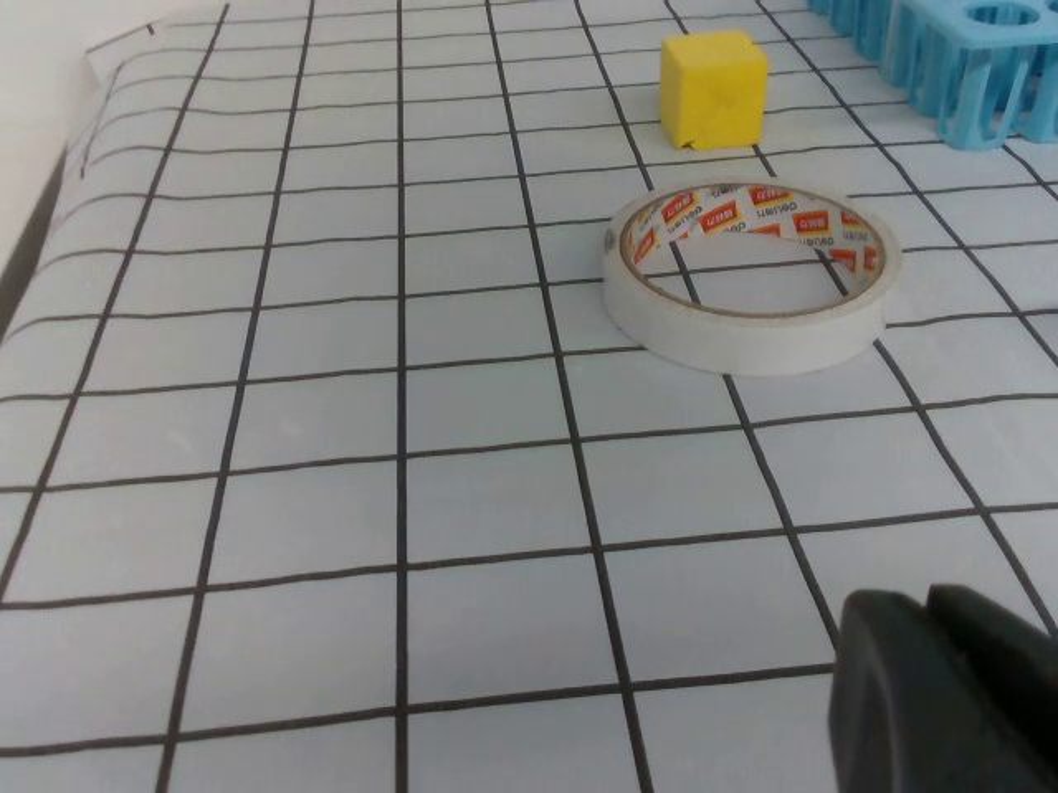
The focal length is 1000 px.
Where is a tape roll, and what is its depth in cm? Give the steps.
Location: (703, 337)
Edges: (604, 277), (896, 277)
Apparent span = 896 - 604 = 292 px
Real span ~ 9.2 cm
Distance = focal length * real span / apparent span = 1000 * 9.2 / 292 = 31.5 cm
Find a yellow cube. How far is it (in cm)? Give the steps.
Location: (714, 73)
Edges: (714, 32), (714, 147)
Apparent span = 147 - 32 = 115 px
Real span ~ 4.9 cm
Distance = focal length * real span / apparent span = 1000 * 4.9 / 115 = 42.6 cm
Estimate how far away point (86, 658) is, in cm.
23.8
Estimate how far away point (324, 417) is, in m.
0.304
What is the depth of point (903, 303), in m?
0.340
